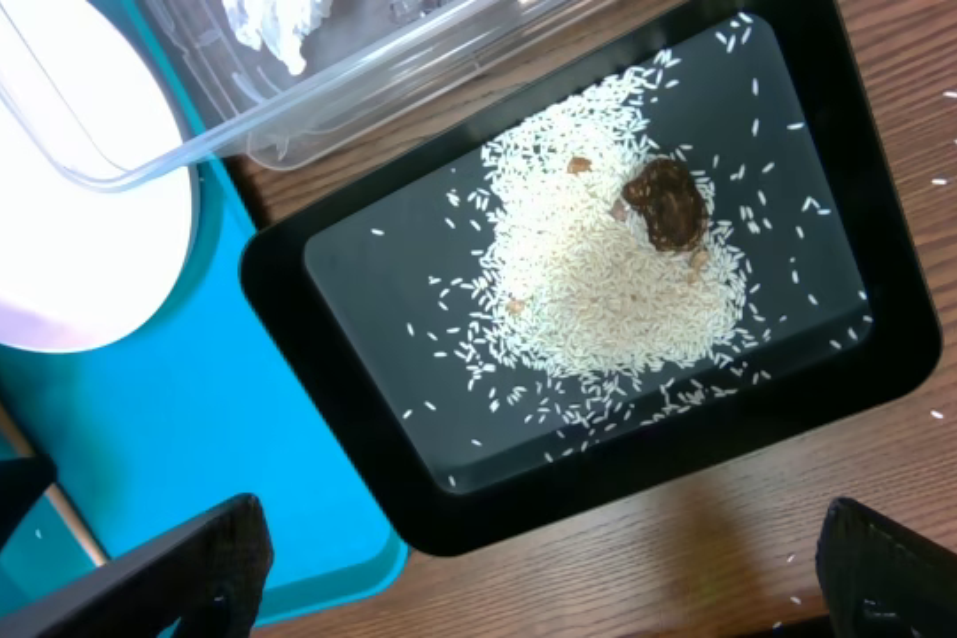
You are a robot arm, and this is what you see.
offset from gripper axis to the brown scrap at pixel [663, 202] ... right by 5.3 centimeters, up by 1.1 centimeters
